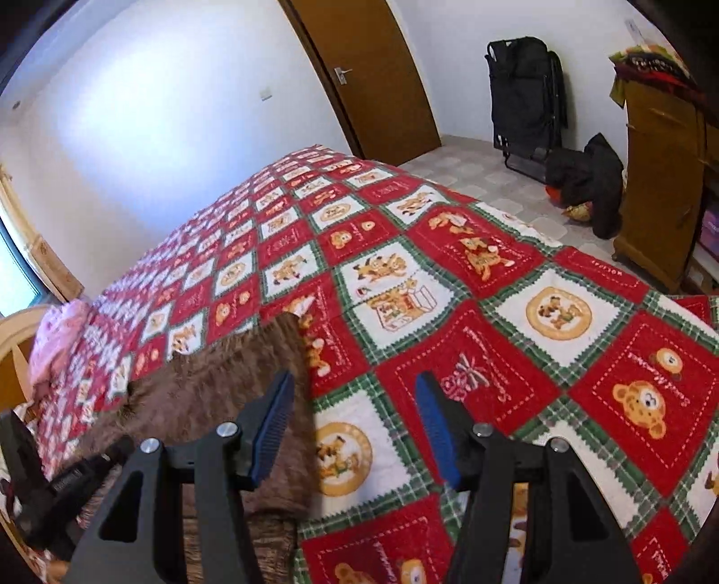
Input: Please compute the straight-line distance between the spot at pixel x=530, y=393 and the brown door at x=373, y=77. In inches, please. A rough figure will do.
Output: Measured point to point, the spot at pixel x=530, y=393 and the brown door at x=373, y=77 are 96 inches apart.
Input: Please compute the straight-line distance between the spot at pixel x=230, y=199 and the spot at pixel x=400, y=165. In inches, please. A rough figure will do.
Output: Measured point to point, the spot at pixel x=230, y=199 and the spot at pixel x=400, y=165 are 67 inches apart.
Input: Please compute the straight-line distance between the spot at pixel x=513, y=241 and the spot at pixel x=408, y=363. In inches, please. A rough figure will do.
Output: Measured point to point, the spot at pixel x=513, y=241 and the spot at pixel x=408, y=363 are 6 inches apart.
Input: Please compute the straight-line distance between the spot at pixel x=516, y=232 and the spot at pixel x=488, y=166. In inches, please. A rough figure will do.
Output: Measured point to point, the spot at pixel x=516, y=232 and the spot at pixel x=488, y=166 are 73 inches apart.
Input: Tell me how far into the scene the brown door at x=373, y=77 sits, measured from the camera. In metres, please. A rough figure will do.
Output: The z-distance from the camera to the brown door at x=373, y=77 is 1.65 metres.
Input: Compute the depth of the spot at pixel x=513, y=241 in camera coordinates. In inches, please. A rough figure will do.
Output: The camera sees the spot at pixel x=513, y=241 at a depth of 9 inches.
